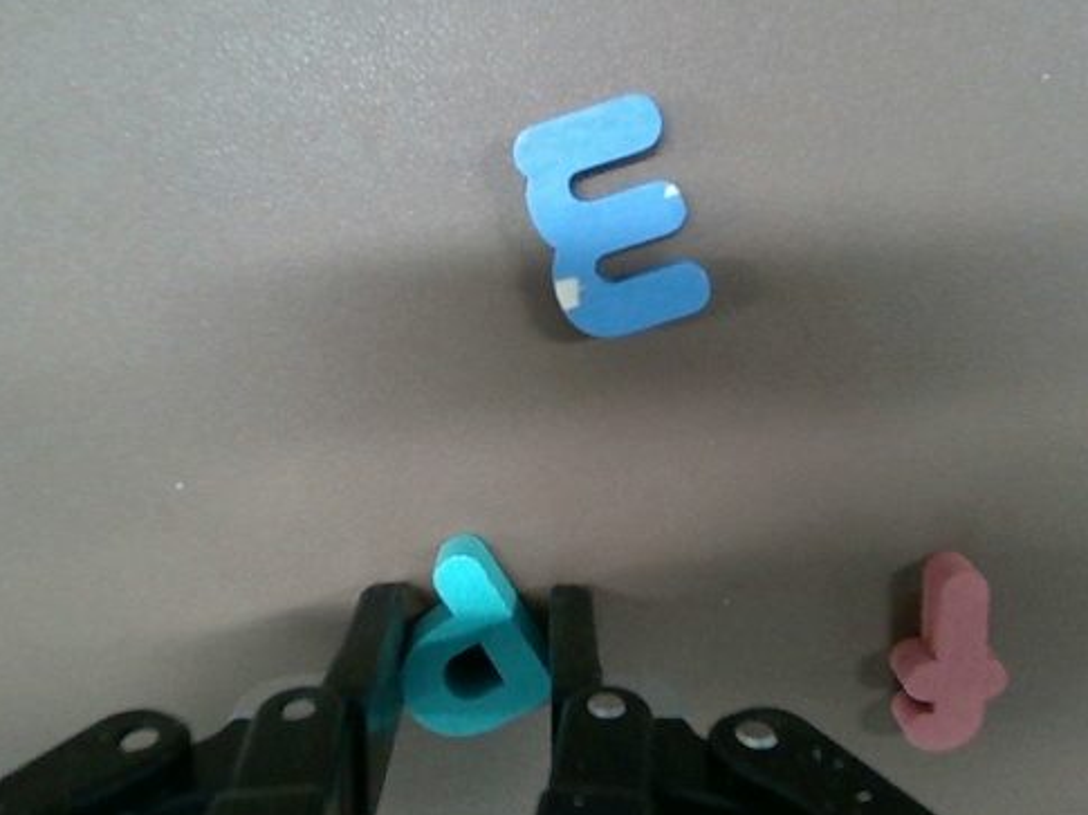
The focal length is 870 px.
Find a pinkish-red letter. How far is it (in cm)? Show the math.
Location: (947, 658)
Endpoints: (950, 553), (950, 751)
Apparent size = 751 − 553 = 198 px
True size ≈ 3.5 cm
Depth = focal length × true size / apparent size = 870 × 3.5 / 198 = 15.4 cm
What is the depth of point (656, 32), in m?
0.142
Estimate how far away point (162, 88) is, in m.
0.145
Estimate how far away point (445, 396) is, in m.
0.152
